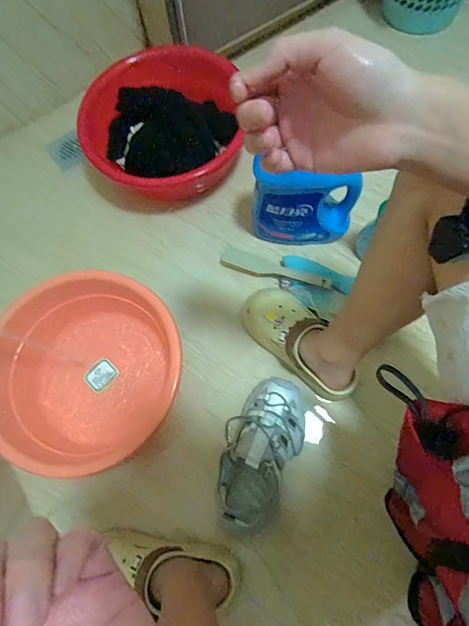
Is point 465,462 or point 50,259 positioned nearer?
point 465,462

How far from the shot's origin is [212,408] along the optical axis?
0.700 meters

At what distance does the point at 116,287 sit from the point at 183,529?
42.9 cm

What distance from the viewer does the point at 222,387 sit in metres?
0.712

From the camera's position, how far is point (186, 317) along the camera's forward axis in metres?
0.755

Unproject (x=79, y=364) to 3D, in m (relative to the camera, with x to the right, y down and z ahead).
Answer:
(-0.304, 0.101, 0.733)

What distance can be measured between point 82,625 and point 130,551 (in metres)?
0.502

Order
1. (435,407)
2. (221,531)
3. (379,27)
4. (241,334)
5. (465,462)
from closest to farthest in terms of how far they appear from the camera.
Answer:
(465,462) < (435,407) < (221,531) < (241,334) < (379,27)

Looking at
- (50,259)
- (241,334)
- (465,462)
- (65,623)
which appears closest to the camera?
(65,623)

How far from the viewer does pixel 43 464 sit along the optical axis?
0.579 metres

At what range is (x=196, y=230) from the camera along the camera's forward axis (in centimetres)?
81.0

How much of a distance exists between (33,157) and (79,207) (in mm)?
197

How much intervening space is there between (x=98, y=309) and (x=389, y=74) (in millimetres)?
635

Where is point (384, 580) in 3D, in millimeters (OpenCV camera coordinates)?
(233, 414, 578)

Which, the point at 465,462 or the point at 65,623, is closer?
the point at 65,623

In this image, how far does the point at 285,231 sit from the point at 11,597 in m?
0.690

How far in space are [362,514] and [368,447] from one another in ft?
0.354

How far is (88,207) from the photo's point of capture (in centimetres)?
86.2

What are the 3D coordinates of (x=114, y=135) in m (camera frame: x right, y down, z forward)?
(-0.259, -0.382, 0.804)

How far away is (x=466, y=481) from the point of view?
0.320 m

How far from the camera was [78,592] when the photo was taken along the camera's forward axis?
15.4 cm

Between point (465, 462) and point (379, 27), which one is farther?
point (379, 27)

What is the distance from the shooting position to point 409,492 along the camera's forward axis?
0.431 metres
